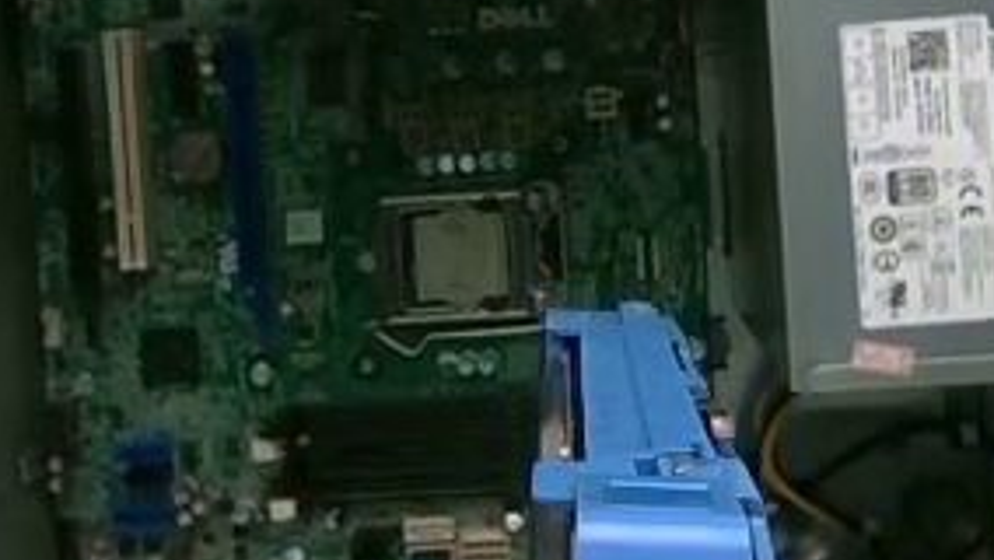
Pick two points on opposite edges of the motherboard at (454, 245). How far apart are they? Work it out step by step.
Physical span ~ 24.4 cm
Edges: (38, 270), (709, 230)
Span in pixels = sqrt((709 - 38)**2 + (270 - 230)**2) = 672 px
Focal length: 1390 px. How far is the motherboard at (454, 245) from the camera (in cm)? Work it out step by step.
Distance from the camera = focal length * physical span / span in pixels = 1390 * 24.4 / 672 = 50.5 cm
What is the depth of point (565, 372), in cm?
23.9
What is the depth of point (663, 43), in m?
0.491
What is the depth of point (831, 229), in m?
0.352
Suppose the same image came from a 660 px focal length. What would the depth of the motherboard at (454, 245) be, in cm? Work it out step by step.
Distance from the camera = focal length * physical span / span in pixels = 660 * 24.4 / 672 = 24.0 cm
